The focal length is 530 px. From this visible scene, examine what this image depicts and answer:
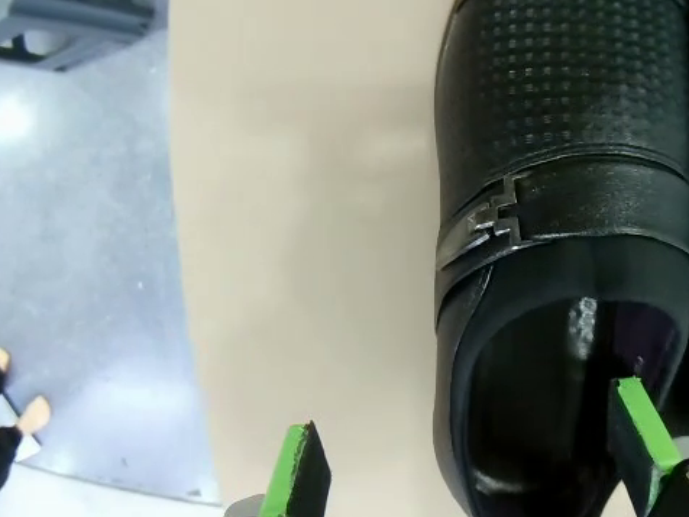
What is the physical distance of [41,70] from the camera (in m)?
1.153

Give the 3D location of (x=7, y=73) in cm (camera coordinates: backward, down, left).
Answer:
(-116.9, -50.9, 92.4)

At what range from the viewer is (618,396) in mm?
116

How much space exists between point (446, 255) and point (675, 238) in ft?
0.228

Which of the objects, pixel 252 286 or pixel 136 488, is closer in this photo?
pixel 252 286

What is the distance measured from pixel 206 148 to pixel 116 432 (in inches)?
59.39

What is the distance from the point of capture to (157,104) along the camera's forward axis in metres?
1.134

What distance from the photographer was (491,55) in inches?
6.16

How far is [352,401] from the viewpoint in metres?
0.248

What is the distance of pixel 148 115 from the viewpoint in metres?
1.144

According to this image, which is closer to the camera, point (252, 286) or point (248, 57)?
point (248, 57)

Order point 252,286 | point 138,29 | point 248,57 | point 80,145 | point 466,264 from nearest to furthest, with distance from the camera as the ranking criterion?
point 466,264
point 248,57
point 252,286
point 138,29
point 80,145

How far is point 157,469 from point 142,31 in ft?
4.079

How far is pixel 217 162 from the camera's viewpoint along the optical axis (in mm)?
223

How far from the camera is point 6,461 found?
132.2 centimetres

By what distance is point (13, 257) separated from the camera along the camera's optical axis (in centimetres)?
132.3

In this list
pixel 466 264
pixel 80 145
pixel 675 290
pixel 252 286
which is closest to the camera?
pixel 675 290

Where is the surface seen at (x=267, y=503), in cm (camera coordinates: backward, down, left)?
(-10.3, 5.2, 1.7)

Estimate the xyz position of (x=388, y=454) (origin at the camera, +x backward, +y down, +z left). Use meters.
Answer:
(-0.255, 0.100, -0.022)

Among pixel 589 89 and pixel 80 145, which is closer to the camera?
pixel 589 89

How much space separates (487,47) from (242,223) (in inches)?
5.01

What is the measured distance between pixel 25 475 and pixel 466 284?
203.7 cm

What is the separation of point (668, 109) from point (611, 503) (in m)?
0.228
